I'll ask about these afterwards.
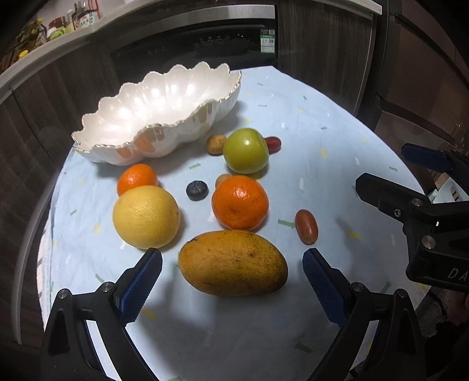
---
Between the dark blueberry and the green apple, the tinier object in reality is the dark blueberry.
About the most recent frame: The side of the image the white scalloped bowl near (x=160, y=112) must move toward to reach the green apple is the right.
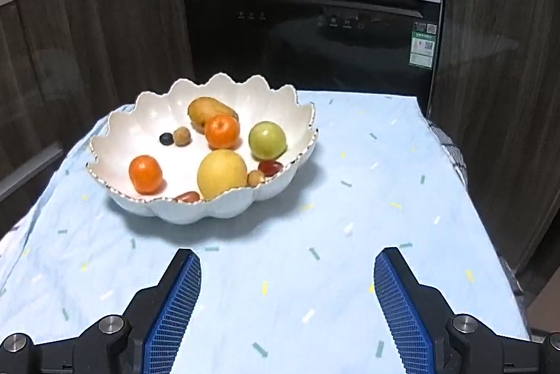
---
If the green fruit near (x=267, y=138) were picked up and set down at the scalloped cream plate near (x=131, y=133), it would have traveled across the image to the left.
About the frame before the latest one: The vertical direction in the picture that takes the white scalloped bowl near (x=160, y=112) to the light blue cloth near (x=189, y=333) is down.
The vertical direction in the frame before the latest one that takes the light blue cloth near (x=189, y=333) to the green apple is up.
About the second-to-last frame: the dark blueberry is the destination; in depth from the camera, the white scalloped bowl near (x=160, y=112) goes closer
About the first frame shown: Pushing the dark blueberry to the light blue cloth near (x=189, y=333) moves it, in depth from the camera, closer
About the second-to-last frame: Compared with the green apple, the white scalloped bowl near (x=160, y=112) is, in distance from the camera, farther.
